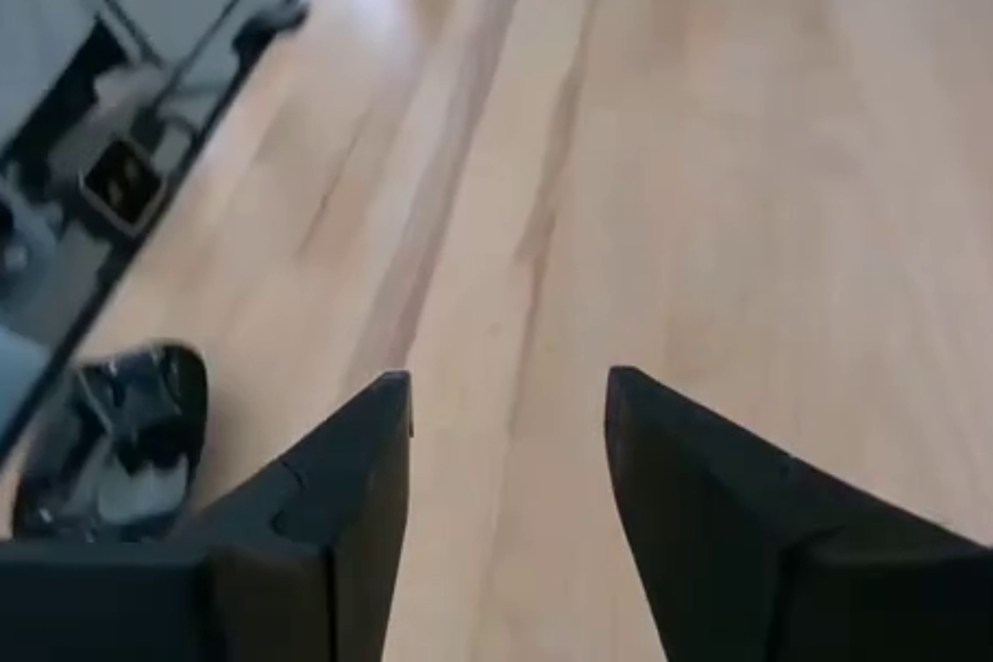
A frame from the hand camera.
To touch the rounded plate at (116, 445), the robot must shift its gripper 0.125 m left, 0.089 m down and 0.118 m forward.
